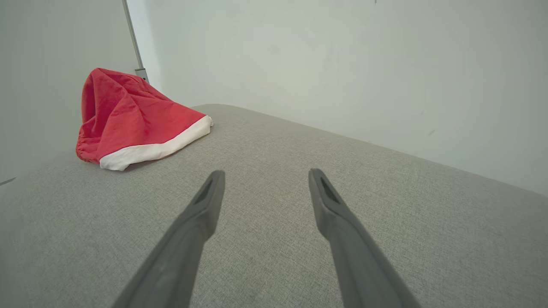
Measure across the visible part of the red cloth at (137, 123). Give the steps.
Actual span ~ 17.7 cm
Endpoints: (82, 112), (181, 133)
Span in pixels = sqrt((181 - 82)**2 + (133 - 112)**2) = 101 px
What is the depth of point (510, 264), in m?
0.173
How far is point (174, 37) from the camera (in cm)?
81.8
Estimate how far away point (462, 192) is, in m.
0.257
